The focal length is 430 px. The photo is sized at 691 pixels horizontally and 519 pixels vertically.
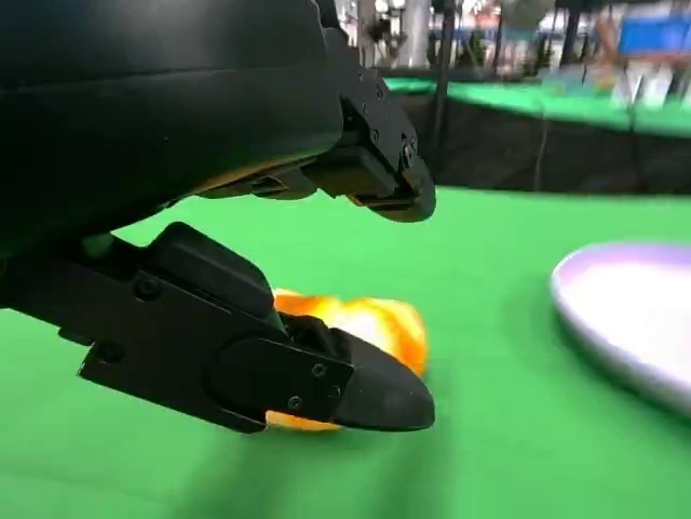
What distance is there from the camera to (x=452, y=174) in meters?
0.981

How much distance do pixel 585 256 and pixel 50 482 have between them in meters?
0.344

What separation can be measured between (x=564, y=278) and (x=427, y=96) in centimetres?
72.7

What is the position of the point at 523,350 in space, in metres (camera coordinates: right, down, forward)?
(0.103, 0.054, 0.256)

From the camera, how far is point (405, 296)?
0.312 meters

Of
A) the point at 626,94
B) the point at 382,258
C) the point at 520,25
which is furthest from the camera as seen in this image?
the point at 520,25

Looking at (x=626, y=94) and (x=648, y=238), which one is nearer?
(x=648, y=238)

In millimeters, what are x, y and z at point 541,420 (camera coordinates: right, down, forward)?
(93, 78, 206)

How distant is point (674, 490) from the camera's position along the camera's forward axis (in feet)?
0.558

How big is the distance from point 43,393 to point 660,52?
125.2 centimetres

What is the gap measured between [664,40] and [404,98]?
1.979 ft

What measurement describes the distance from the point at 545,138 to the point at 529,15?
0.903 metres

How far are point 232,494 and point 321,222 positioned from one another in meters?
0.311

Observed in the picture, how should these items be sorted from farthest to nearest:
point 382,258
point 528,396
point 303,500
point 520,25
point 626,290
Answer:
point 520,25 → point 382,258 → point 626,290 → point 528,396 → point 303,500

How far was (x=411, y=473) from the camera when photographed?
180mm

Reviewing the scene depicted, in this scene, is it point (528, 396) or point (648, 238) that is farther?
point (648, 238)

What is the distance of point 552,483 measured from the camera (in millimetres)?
174

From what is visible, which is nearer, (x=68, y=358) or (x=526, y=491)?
(x=526, y=491)

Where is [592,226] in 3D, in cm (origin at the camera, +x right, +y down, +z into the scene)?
(25.5, -3.7, 44.7)

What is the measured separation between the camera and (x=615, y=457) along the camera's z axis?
185 mm

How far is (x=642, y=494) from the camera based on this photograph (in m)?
0.169

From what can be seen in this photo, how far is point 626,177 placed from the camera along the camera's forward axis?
3.050 ft

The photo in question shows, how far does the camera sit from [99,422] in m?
0.202
